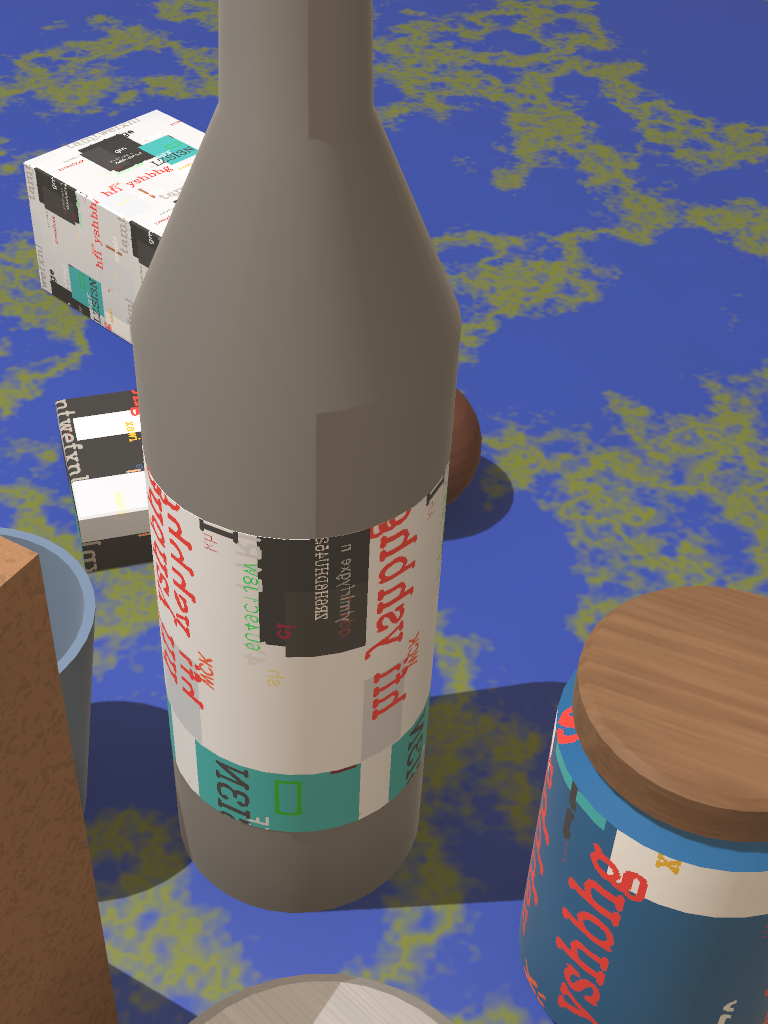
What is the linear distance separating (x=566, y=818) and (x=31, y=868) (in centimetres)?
14.6

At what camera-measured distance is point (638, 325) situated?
0.664 m

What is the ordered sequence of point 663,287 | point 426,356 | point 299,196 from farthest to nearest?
point 663,287, point 426,356, point 299,196

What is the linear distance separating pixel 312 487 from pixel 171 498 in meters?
0.039

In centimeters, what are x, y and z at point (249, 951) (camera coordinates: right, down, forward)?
(-3.9, 12.7, 40.8)

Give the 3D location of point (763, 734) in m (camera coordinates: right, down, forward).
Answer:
(0.087, 0.051, 0.321)

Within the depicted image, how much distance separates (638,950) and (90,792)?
0.617 feet

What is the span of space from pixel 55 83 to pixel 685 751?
0.660 metres

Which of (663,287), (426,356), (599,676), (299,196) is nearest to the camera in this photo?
(299,196)

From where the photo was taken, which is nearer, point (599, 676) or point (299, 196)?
point (299, 196)

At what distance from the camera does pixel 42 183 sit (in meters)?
0.623

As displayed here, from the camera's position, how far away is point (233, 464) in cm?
30.8

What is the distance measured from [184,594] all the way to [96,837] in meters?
0.127

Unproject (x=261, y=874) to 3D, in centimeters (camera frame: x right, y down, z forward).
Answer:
(-3.5, 10.5, 40.7)

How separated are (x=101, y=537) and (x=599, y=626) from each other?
0.756 feet

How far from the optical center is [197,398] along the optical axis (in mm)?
300

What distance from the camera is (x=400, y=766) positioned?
0.395 meters

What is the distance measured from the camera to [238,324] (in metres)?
0.292

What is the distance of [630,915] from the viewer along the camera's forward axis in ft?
1.111

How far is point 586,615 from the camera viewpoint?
0.517 meters

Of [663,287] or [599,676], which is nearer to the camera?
[599,676]

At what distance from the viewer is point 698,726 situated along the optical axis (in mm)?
323

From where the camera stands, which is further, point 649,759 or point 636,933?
point 636,933
